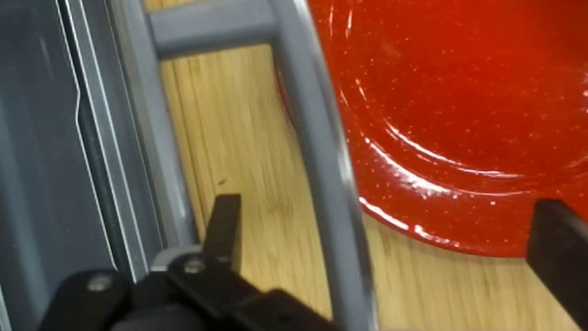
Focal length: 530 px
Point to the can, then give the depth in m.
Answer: I can't answer that: there isn't a can in the photo.
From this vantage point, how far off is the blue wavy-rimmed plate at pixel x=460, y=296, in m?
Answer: I can't find the blue wavy-rimmed plate in this picture.
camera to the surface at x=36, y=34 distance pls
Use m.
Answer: Estimated at 0.323 m.
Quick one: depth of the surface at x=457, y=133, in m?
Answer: About 0.313 m from the camera.
